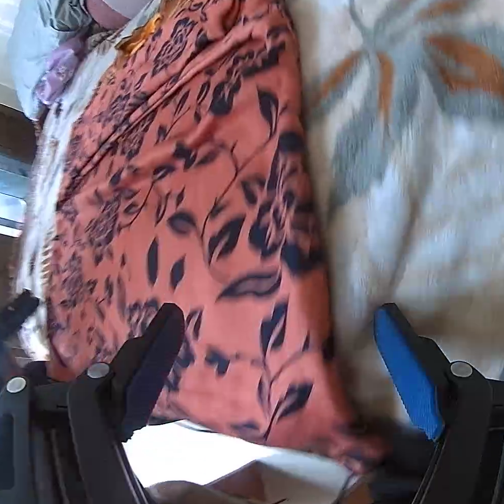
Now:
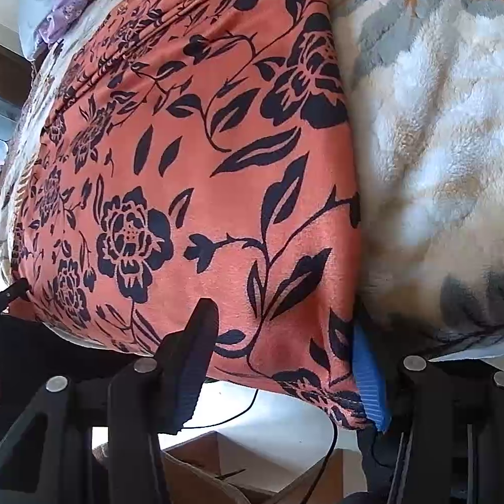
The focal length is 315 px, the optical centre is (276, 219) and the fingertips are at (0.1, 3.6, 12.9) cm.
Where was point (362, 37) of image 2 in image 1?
[336, 157]
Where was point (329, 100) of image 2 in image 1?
[302, 251]
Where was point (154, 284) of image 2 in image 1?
[184, 379]
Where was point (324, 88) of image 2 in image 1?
[298, 230]
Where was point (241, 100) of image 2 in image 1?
[230, 228]
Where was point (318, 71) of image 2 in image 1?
[292, 209]
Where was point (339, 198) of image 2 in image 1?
[313, 343]
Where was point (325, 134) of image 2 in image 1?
[300, 285]
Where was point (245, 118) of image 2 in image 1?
[236, 248]
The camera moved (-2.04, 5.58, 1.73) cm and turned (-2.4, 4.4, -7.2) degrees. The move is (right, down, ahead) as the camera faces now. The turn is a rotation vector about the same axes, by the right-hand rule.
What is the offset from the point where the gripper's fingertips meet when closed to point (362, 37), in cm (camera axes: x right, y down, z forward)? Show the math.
Same point in image 1: (336, 157)
Lens distortion: too large to triangulate
Estimated depth ≈ 13.0 cm
Right of the camera ≈ 4.2 cm
Down from the camera ≈ -8.9 cm
From the fingertips = (right, down, depth) - fingertips = (4.2, -8.9, 13.0) - (0.1, 3.6, 12.9) = (4.1, -12.5, 0.1) cm
Between the fingers? no
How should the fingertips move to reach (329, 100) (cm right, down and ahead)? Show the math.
Same point in image 1: (302, 251)
Lens distortion: small
Without the rotation = (302, 251) rotated by (2.4, -4.4, 7.2) degrees = (274, 239)
Disparity in y = 239 - 100 = 139 px
Pixels from centre = 239 - 219 = 20 px
Depth = (focal length * move down - pixels from centre * move ahead) / disparity = (315 * 5.58 - 20 * 1.73) / 139 = (1757.7 - 34.6) / 139 = 1723.1 / 139 = 12.4 cm
Right of the camera ≈ 2.2 cm
Down from the camera ≈ -5.0 cm
From the fingertips = (right, down, depth) - fingertips = (2.2, -5.0, 12.4) - (0.1, 3.6, 12.9) = (2.1, -8.6, -0.5) cm
Between the fingers? no
